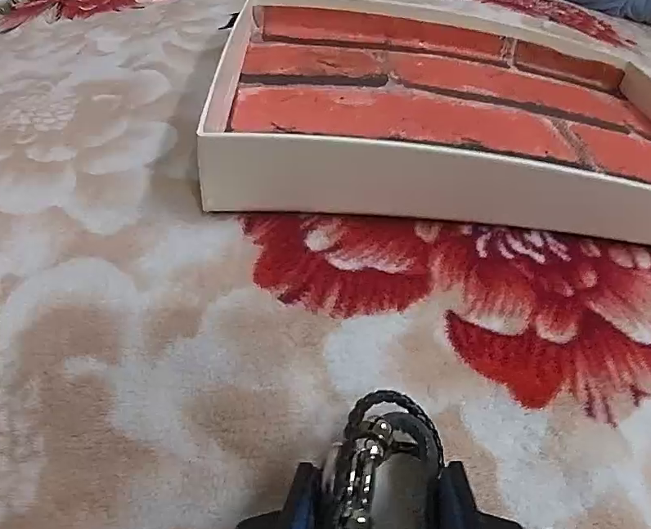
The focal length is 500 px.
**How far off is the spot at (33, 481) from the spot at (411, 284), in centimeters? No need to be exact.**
14 cm

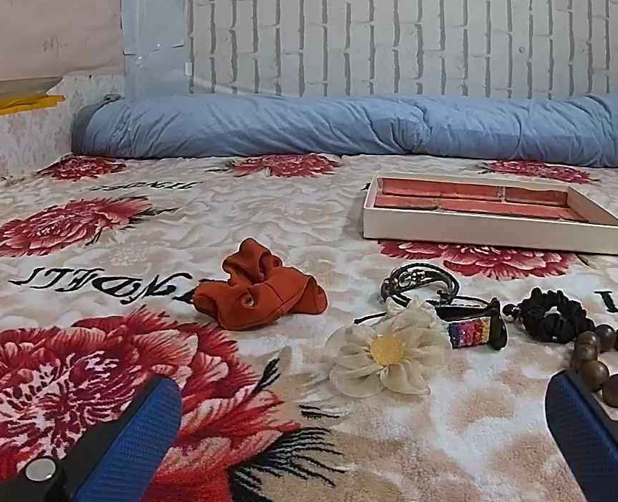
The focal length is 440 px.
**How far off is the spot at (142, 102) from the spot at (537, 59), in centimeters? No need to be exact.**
132 cm

